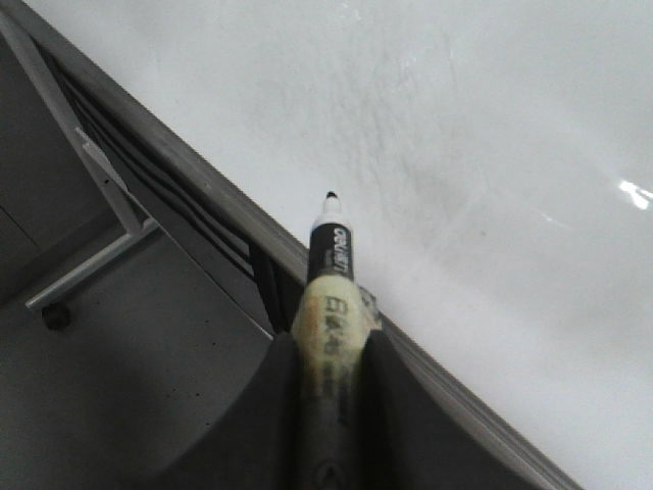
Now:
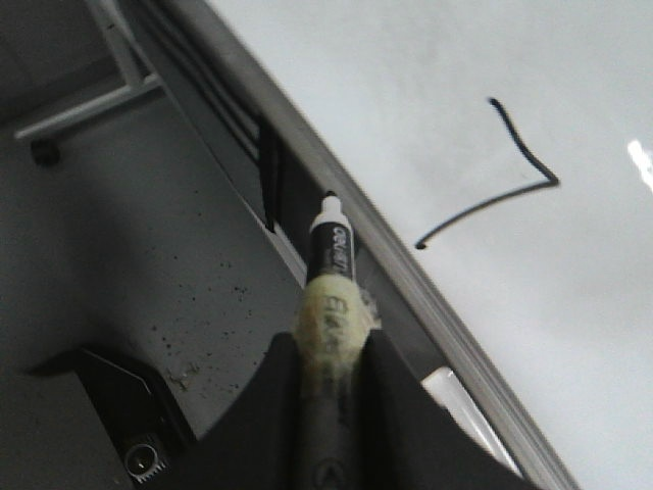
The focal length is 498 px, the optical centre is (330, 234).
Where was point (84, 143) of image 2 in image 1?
[93, 297]
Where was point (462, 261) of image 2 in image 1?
[452, 325]
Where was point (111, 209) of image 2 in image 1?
[126, 357]
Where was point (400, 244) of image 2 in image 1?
[392, 321]
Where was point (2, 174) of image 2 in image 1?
[17, 343]
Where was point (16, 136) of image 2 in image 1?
[27, 306]
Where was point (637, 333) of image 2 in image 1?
[630, 358]
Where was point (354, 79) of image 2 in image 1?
[317, 182]
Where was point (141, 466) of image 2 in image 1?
out of view
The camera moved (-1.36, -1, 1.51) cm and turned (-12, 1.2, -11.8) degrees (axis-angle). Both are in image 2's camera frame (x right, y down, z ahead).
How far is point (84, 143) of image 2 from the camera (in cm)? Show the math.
Same point in image 1: (93, 297)
Lens distortion: small
Corrected for the turn = (93, 297) rotated by (12, -1.2, 11.8) degrees = (81, 141)
Disparity in x = 81 - 84 = -3 px, too small to triangulate
Depth by eye: about 120.9 cm
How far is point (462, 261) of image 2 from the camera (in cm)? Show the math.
Same point in image 1: (452, 325)
Lens distortion: small
Corrected for the turn = (452, 325) rotated by (12, -1.2, 11.8) degrees = (429, 242)
Disparity in x = 429 - 462 = -33 px
Pixels from centre = 429 - 330 = 99 px
Depth = (focal length * move right - pixels from centre * move ahead) / disparity = (498 * (-1.36) - 99 * 1.51) / (-33) = (-677.28 - 149.49) / (-33) = -826.77 / (-33) = 25.1 cm
